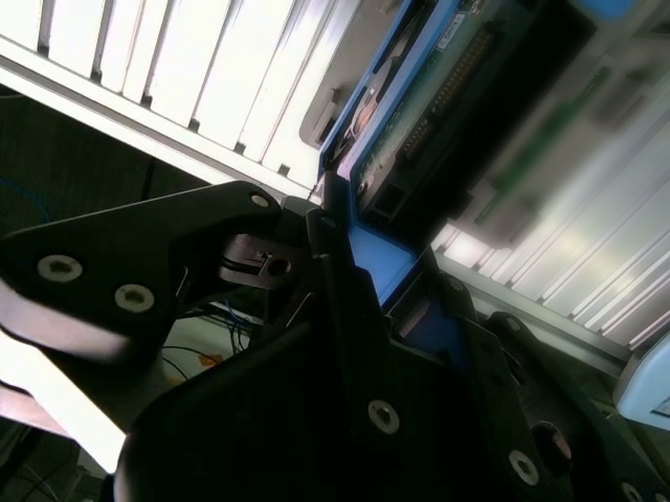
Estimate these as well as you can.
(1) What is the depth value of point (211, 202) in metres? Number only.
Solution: 0.100
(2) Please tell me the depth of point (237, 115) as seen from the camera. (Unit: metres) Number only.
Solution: 0.325
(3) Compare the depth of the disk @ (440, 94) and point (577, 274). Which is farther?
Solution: point (577, 274)
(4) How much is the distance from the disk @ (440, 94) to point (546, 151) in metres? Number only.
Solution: 0.252
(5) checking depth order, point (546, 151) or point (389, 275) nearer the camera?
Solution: point (389, 275)
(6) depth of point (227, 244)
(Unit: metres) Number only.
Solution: 0.102
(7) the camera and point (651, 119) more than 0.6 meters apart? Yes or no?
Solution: no
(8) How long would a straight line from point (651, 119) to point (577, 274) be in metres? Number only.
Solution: 0.143
